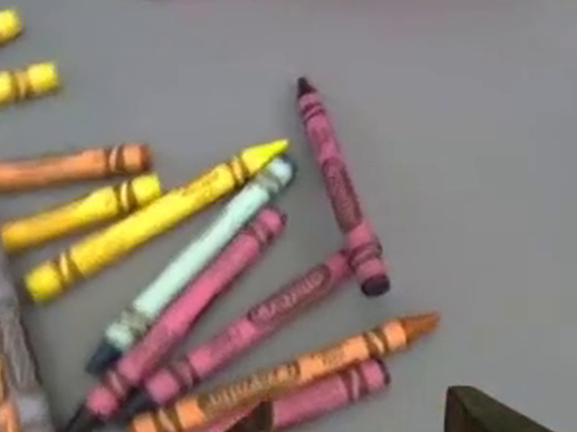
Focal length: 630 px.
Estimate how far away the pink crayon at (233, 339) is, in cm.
17.7
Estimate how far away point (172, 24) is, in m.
0.229
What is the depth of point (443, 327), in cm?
18.4
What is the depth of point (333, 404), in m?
0.168
